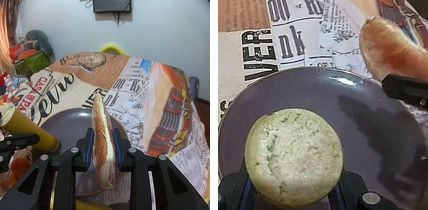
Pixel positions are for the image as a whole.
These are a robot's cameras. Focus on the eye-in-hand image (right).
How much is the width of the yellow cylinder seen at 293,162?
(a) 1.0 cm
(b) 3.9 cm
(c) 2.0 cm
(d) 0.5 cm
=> b
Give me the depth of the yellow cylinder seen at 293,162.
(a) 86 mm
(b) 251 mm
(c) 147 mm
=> a
